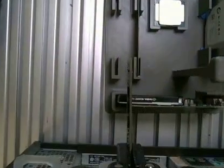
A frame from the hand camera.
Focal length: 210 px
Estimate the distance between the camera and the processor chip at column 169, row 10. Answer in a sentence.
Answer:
The depth is 0.357 meters.
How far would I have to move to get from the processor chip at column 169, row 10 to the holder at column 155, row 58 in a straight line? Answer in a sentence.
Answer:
They're about 0.082 meters apart.
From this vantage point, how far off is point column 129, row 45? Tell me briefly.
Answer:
Depth: 0.365 meters.
